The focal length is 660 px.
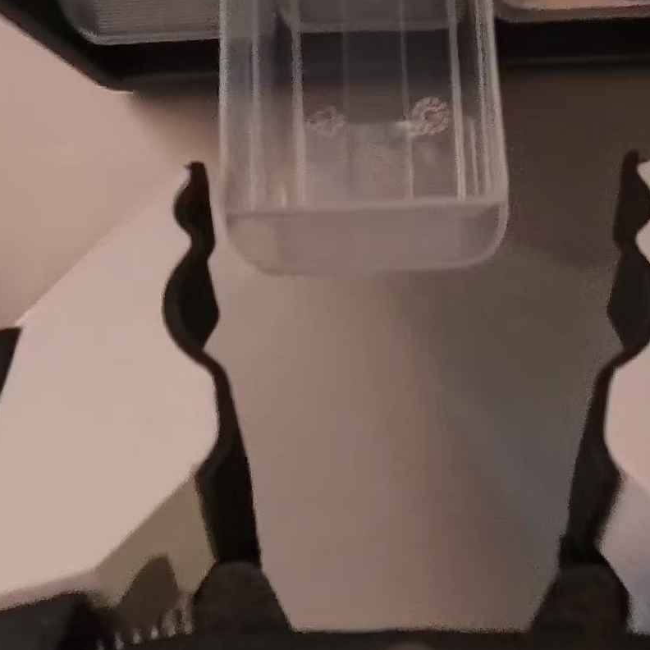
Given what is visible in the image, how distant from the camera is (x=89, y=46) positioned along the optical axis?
0.670 ft

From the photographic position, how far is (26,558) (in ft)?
0.23

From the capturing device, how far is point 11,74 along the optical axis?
0.827ft

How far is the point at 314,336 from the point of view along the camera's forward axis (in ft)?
0.76

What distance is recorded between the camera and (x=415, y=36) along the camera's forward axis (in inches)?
6.04

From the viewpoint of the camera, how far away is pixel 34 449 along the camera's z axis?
0.08m
